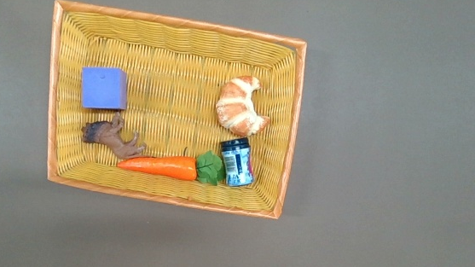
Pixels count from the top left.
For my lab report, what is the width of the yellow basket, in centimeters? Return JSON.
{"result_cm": 39.6}

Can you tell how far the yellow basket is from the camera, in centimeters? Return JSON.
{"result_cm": 57.2}

